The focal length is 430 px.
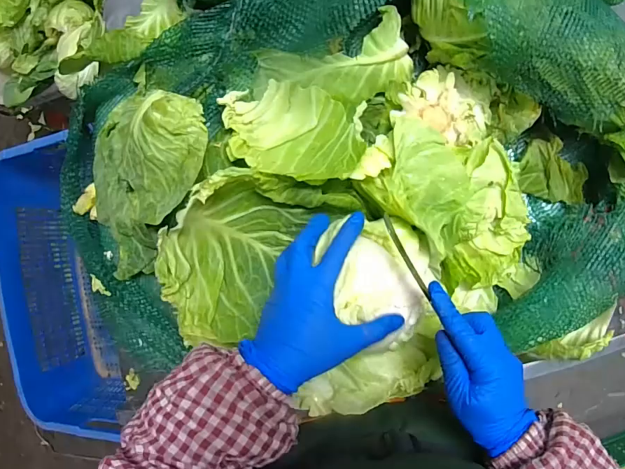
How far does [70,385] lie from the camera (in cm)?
84.1

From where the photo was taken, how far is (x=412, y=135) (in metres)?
0.389

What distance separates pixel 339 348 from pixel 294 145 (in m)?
0.217

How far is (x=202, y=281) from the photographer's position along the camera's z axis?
428 mm

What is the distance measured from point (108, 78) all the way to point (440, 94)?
40.5 cm

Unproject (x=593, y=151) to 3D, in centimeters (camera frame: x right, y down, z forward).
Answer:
(36.0, -10.2, 46.0)

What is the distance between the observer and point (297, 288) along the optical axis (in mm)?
347

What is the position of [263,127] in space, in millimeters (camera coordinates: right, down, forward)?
(-53, -112, 441)

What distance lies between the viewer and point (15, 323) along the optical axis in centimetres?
74.8

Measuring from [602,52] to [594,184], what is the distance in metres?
0.202

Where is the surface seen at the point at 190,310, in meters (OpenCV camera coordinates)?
(-0.118, 0.074, 0.399)

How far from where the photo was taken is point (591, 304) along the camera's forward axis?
1.236 feet

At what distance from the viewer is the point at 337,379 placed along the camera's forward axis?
449 mm

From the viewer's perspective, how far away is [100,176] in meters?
0.480

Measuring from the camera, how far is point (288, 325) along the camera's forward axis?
1.086ft

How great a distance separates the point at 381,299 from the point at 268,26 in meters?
0.298
